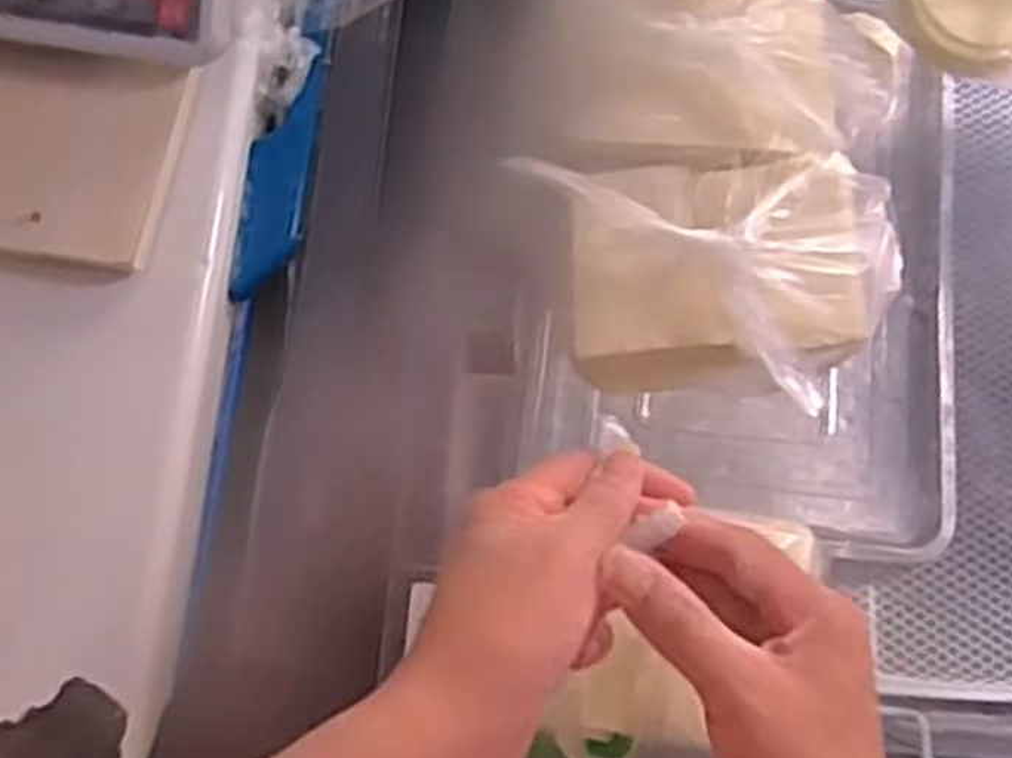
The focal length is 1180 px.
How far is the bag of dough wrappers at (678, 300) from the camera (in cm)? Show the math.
Edges: (504, 162), (898, 287)
Actual size ≈ 21.2 cm
Size in the image = √((898 − 504)² + (287 − 162)²) = 413 px
Distance from the camera = focal length × actual size ÷ size in the image = 1180 × 21.2 ÷ 413 = 60.6 cm
